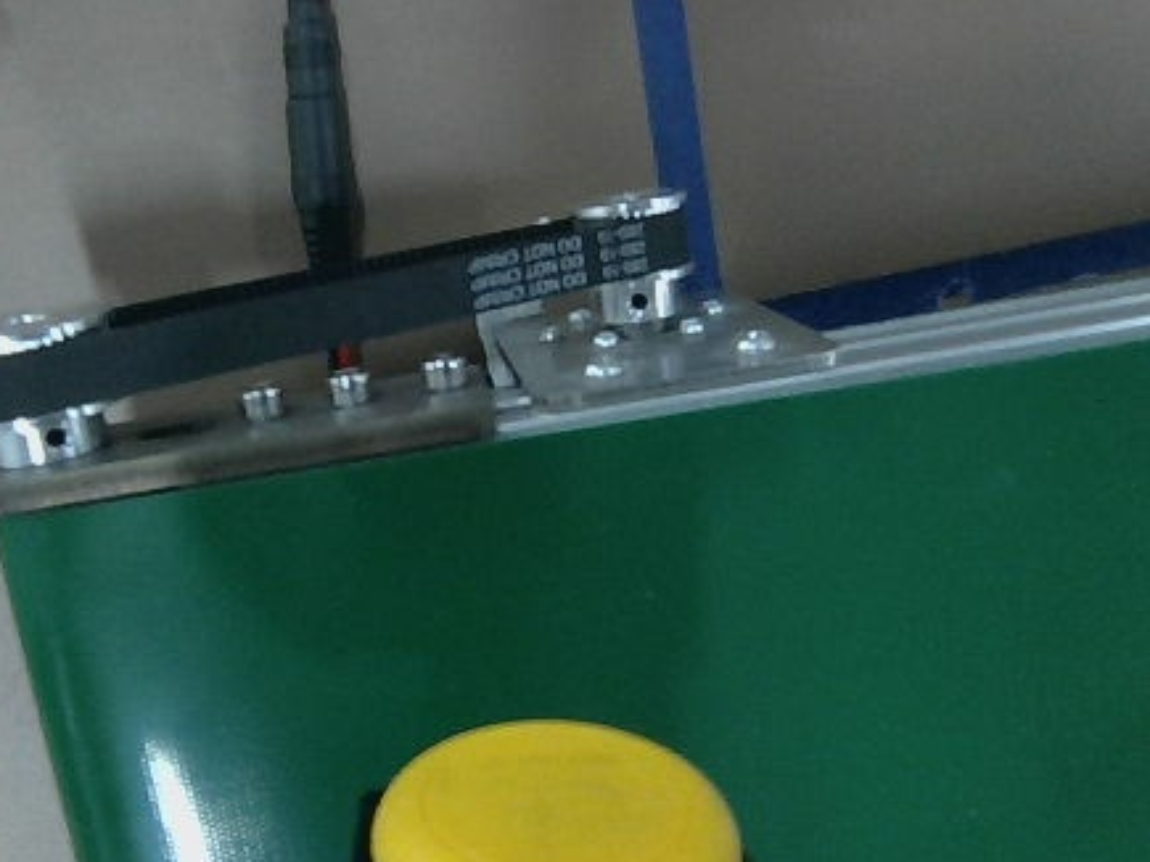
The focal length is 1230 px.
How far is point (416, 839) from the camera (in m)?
0.131
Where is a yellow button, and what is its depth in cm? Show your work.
Location: (543, 842)
Opposite edges: (374, 843), (738, 843)
Size in pixels = 738 - 374 = 364 px
True size ≈ 3.9 cm
Distance from the camera = focal length * true size / size in pixels = 1230 * 3.9 / 364 = 13.2 cm
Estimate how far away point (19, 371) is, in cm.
17.8
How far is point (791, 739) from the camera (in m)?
0.181
